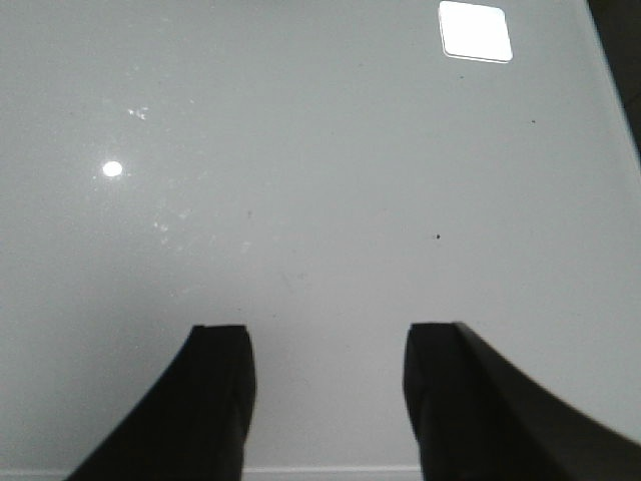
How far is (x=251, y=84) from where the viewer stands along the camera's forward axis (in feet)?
1.40

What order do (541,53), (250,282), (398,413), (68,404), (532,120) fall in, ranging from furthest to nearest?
(541,53) > (532,120) > (250,282) > (398,413) > (68,404)

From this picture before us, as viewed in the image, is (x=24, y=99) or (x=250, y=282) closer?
(x=250, y=282)

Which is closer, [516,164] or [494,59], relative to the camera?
[516,164]

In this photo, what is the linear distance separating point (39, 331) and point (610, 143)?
49.4 centimetres

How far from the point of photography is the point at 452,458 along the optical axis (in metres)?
0.08

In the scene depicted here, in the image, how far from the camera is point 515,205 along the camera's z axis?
0.42 m

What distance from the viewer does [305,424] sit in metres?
0.32

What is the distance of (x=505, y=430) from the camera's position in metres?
0.08

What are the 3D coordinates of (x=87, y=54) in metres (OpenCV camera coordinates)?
(-0.191, -0.145, 0.415)

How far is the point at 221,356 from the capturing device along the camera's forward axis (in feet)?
0.33

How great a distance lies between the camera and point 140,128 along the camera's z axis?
1.288ft

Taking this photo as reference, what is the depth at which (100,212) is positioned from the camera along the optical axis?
14.09 inches

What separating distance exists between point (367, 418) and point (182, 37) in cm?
34.9

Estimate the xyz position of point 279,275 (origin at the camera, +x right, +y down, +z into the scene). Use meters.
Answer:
(-0.027, 0.034, 0.359)

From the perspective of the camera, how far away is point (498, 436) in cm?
7.9

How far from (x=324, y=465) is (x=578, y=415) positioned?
26.5 cm

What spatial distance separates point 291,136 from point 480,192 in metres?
0.17

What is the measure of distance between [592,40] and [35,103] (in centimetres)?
53.4

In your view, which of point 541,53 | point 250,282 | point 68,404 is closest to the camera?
point 68,404

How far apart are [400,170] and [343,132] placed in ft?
0.19

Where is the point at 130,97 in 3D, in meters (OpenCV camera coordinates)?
(-0.152, -0.107, 0.403)

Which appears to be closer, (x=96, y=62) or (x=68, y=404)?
(x=68, y=404)
